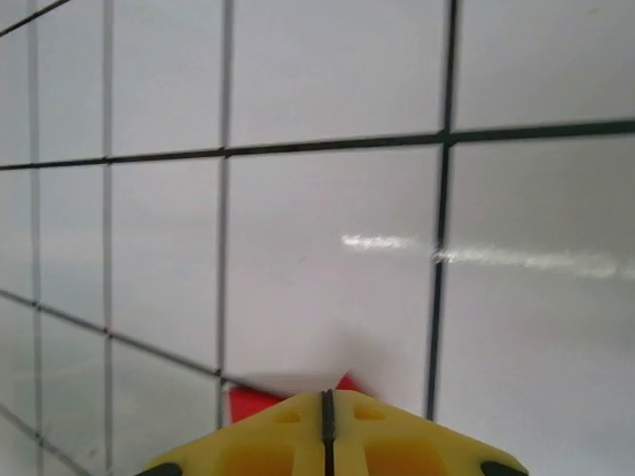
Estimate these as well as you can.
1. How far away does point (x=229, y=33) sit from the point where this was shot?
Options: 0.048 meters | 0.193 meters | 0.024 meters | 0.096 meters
0.193 meters
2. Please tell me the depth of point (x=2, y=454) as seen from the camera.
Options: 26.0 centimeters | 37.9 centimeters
37.9 centimeters
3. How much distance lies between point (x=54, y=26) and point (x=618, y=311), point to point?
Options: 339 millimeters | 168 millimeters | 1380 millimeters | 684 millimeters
339 millimeters
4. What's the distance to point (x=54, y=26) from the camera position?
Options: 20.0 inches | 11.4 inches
11.4 inches
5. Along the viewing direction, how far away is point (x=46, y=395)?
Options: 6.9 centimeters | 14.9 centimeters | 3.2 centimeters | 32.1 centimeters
32.1 centimeters
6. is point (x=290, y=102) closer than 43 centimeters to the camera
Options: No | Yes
Yes
